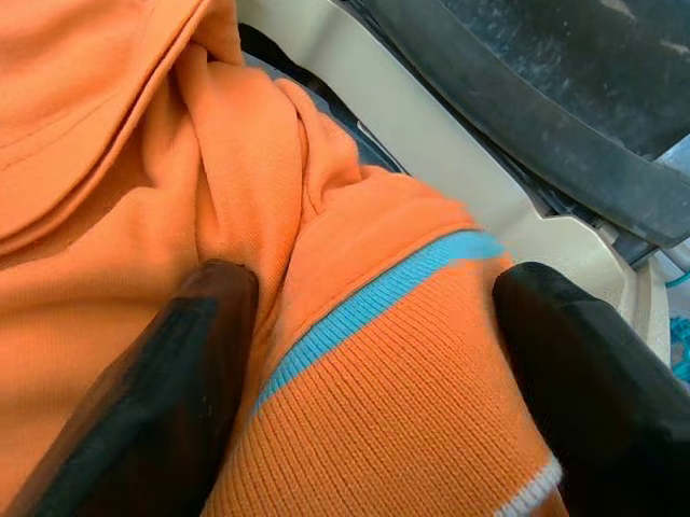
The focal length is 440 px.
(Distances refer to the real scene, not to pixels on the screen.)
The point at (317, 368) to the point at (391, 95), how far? Somewhere around 34.8 centimeters.
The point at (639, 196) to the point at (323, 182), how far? Somewhere around 30.1 centimeters.
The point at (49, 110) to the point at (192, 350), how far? Somewhere around 7.5 centimeters.
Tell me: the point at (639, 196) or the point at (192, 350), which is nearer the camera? The point at (192, 350) is nearer.
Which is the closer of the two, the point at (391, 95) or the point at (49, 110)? I'd say the point at (49, 110).
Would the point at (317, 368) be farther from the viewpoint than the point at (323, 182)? no
